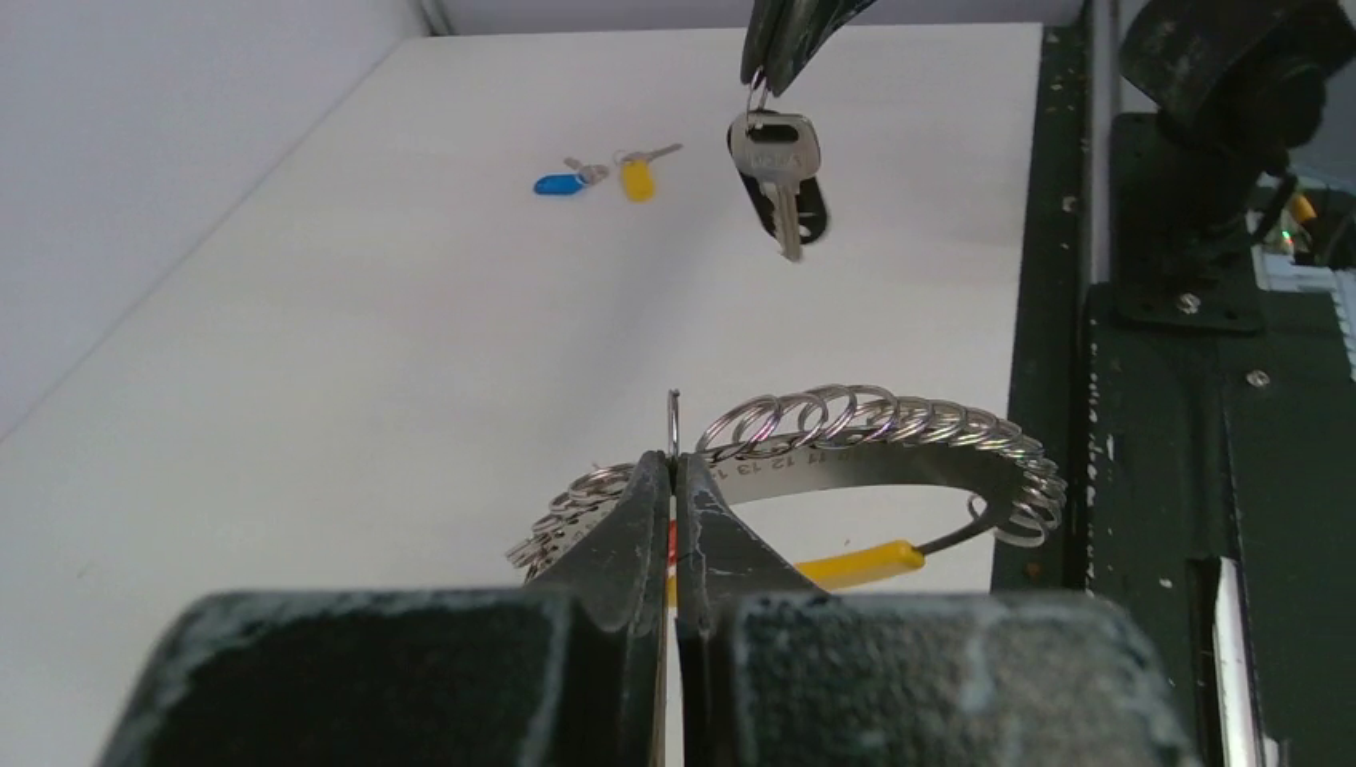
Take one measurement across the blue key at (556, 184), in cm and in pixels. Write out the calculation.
Actual size ≈ 4.5 cm
Edge pixels: (534, 186), (585, 183)
Apparent size = √((585 − 534)² + (186 − 183)²) = 51 px
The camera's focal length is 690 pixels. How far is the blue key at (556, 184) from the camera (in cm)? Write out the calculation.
Distance = focal length × actual size / apparent size = 690 × 4.5 / 51 = 60.9 cm
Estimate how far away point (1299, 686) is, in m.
0.27
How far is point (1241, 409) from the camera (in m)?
0.34
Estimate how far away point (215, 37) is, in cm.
62.4
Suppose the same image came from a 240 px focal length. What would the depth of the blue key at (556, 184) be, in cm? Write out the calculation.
Distance = focal length × actual size / apparent size = 240 × 4.5 / 51 = 21.2 cm
